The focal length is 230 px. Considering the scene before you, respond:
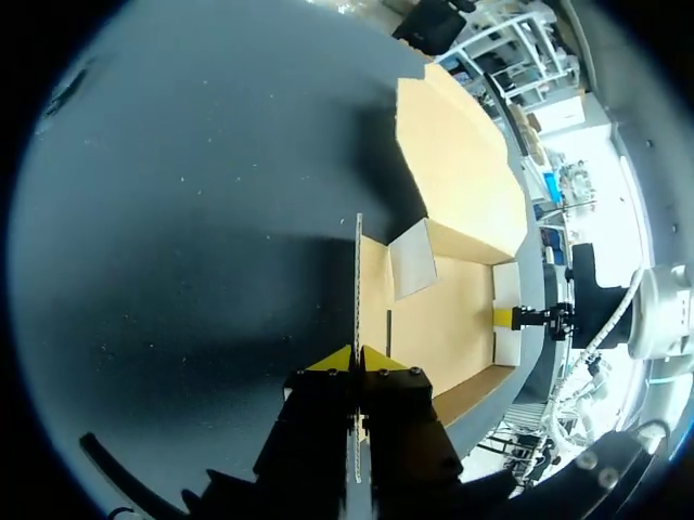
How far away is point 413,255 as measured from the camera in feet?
0.480

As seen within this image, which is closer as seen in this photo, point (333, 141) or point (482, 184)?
point (333, 141)

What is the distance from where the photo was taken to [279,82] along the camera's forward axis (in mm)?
129

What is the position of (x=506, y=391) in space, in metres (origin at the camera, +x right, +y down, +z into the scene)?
(0.272, 0.225, 0.303)

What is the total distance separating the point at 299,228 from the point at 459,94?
22.6cm

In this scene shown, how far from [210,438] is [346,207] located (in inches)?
6.92

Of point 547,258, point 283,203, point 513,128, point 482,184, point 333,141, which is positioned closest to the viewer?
point 283,203

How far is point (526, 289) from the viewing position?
1.256 ft

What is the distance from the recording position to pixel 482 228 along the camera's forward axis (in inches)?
7.44

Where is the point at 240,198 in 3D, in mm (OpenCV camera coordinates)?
(-67, -40, 113)

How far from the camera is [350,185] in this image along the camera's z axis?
0.157 metres

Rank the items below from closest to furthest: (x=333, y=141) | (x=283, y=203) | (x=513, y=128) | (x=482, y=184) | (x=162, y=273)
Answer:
1. (x=162, y=273)
2. (x=283, y=203)
3. (x=333, y=141)
4. (x=482, y=184)
5. (x=513, y=128)

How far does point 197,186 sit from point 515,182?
14.49 inches

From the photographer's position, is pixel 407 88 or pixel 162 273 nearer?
pixel 162 273

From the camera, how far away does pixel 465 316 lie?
224mm

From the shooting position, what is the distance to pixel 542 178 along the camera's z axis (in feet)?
3.742

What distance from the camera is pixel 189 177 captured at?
9.6cm

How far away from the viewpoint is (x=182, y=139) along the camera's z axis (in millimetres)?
91

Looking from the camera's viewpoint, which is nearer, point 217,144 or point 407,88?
point 217,144

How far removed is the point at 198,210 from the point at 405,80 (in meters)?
0.170

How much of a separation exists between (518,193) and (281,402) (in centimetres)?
37.4

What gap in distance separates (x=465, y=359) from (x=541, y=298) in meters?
0.489

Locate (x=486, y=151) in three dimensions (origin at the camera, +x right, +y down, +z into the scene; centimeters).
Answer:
(14.8, -13.4, 20.5)
